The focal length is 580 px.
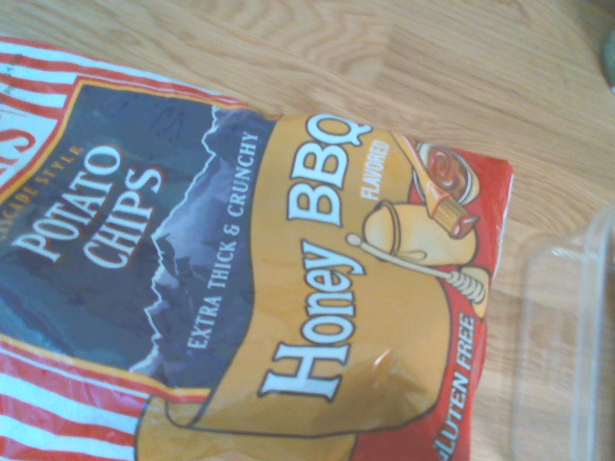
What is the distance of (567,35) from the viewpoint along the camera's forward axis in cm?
43.1

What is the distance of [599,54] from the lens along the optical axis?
1.448ft

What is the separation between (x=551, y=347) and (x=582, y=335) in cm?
2.8

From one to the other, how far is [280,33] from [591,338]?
278 mm

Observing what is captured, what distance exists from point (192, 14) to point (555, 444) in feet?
1.083

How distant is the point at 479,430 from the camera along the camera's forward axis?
339mm

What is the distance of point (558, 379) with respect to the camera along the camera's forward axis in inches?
14.54

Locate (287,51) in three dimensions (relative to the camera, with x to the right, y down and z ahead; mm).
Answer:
(-12, -101, 338)

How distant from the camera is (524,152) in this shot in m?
0.394

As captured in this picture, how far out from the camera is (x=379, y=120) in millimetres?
354

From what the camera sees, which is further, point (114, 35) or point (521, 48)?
point (521, 48)

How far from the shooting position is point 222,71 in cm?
32.0

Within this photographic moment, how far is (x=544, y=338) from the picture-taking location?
14.61 inches

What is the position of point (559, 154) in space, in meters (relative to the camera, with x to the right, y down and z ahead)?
(0.173, -0.049, 0.406)

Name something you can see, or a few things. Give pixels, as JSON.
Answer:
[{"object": "chip bag", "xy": [288, 287]}]

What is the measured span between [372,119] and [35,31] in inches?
7.34

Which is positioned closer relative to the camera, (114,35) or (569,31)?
(114,35)
